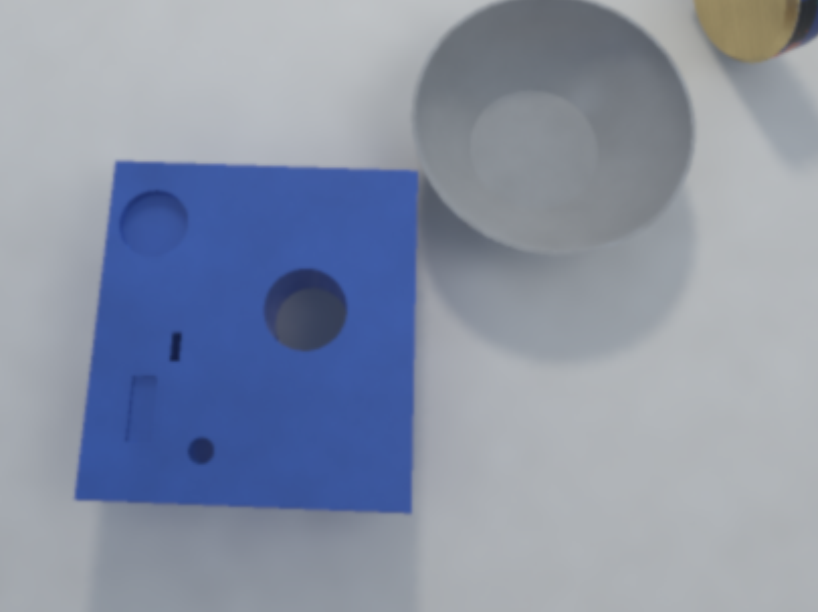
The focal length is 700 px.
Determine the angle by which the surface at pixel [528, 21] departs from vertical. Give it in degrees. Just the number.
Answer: 35
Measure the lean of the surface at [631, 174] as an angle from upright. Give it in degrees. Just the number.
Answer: 46
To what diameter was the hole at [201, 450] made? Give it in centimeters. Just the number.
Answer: 1.3
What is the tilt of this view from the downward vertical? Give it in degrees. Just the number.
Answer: 10
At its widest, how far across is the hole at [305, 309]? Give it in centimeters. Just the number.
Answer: 4.4
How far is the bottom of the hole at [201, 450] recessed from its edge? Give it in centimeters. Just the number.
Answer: 1.2
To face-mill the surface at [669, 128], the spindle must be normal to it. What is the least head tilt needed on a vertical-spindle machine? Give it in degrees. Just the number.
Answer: 56
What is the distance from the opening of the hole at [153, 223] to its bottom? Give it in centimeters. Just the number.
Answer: 0.7
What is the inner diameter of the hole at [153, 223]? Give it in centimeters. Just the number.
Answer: 3.7
